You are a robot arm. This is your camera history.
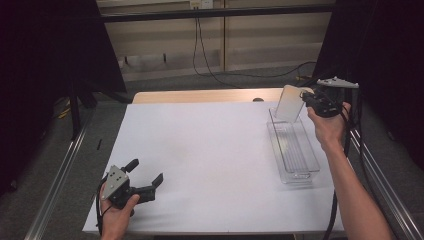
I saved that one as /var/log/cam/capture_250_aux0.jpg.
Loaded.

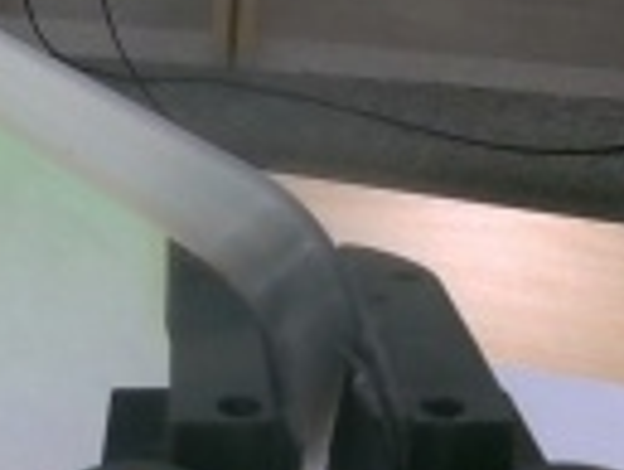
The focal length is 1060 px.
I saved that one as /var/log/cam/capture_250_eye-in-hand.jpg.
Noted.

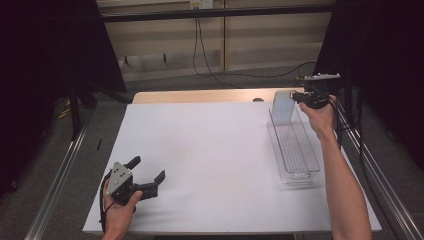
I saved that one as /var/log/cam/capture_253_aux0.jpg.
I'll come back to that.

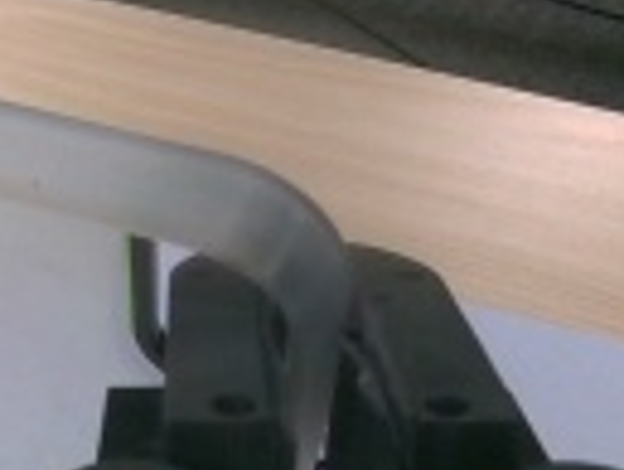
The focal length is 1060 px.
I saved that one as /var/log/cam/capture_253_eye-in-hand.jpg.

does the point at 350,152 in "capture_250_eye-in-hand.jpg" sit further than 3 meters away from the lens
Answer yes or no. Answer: No.
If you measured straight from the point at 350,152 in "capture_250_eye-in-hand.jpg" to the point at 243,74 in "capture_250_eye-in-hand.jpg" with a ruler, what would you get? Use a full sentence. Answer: A string stretched from the point at 350,152 in "capture_250_eye-in-hand.jpg" to the point at 243,74 in "capture_250_eye-in-hand.jpg" would measure 0.2 meters.
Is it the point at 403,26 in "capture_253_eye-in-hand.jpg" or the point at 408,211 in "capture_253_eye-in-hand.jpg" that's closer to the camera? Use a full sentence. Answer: Between the point at 403,26 in "capture_253_eye-in-hand.jpg" and the point at 408,211 in "capture_253_eye-in-hand.jpg", the one that comes first in depth is the point at 408,211 in "capture_253_eye-in-hand.jpg".
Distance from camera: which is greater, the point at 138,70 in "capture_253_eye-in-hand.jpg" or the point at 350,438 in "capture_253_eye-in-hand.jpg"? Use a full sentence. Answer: Of the two, the point at 138,70 in "capture_253_eye-in-hand.jpg" and the point at 350,438 in "capture_253_eye-in-hand.jpg", the farther is the point at 138,70 in "capture_253_eye-in-hand.jpg".
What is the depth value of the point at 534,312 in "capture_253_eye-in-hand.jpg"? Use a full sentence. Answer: The camera sees the point at 534,312 in "capture_253_eye-in-hand.jpg" at a depth of 0.3 meters.
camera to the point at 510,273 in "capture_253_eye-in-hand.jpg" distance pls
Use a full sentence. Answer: Relative to the camera, the point at 510,273 in "capture_253_eye-in-hand.jpg" sits at a depth of 0.3 meters.
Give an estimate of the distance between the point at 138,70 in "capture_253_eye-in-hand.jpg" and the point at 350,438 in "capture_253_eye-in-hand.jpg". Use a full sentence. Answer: The distance separating the point at 138,70 in "capture_253_eye-in-hand.jpg" and the point at 350,438 in "capture_253_eye-in-hand.jpg" is roughly 0.3 meters.
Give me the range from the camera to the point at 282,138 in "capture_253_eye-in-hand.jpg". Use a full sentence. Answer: The distance from the camera to the point at 282,138 in "capture_253_eye-in-hand.jpg" is 0.3 meters.
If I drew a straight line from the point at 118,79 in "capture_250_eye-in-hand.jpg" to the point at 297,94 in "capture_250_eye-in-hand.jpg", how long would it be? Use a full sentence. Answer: The real-world distance between the point at 118,79 in "capture_250_eye-in-hand.jpg" and the point at 297,94 in "capture_250_eye-in-hand.jpg" is approximately 0.3 meters.
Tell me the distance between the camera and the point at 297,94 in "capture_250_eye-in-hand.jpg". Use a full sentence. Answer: The estimated depth of the point at 297,94 in "capture_250_eye-in-hand.jpg" from the camera is 1.6 meters.
